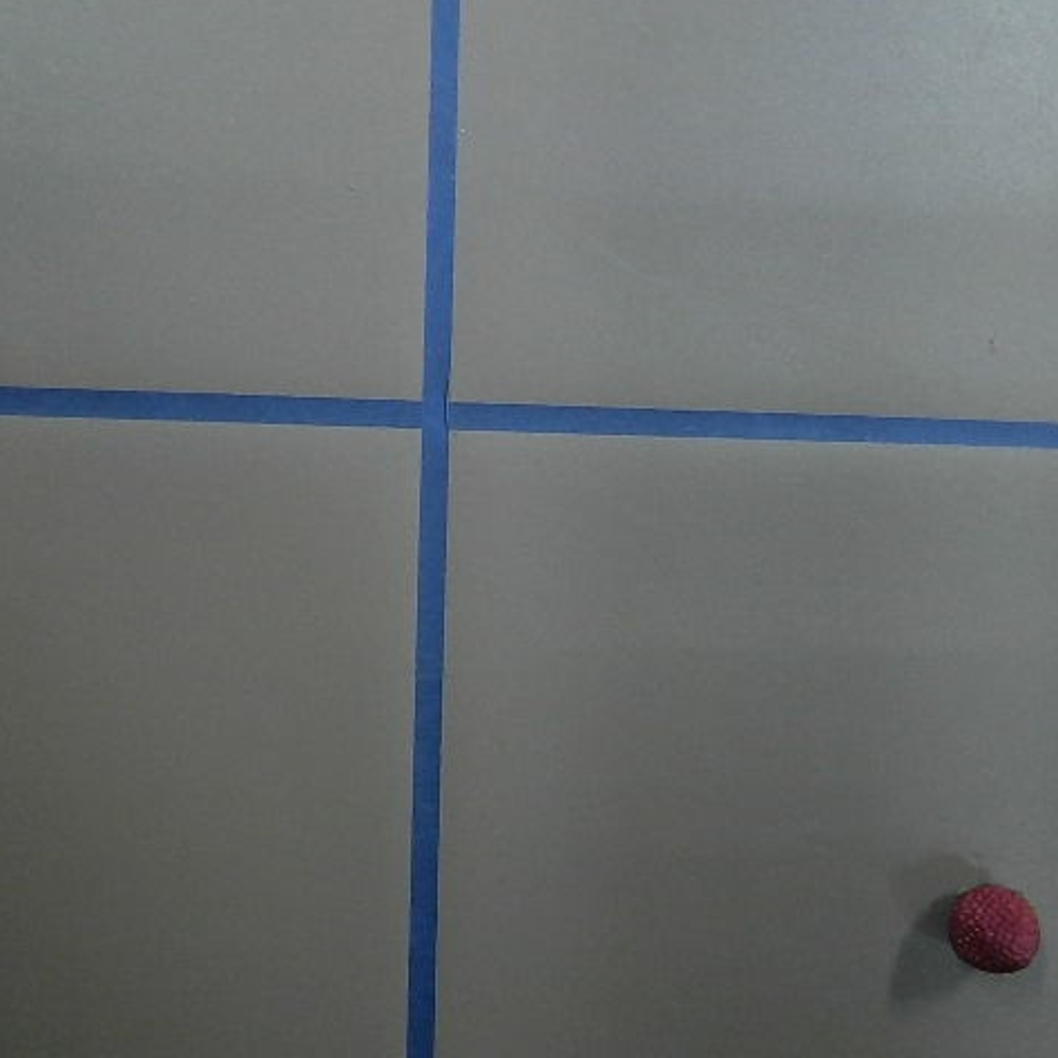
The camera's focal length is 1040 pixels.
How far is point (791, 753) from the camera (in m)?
0.379
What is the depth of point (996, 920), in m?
0.363
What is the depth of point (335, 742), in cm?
36.6
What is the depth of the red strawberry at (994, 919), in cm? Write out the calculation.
Real size ~ 2.9 cm
Edge pixels: (994, 885), (994, 972)
Size in pixels = 972 - 885 = 87 px
Depth = focal length * real size / size in pixels = 1040 * 2.9 / 87 = 34.7 cm
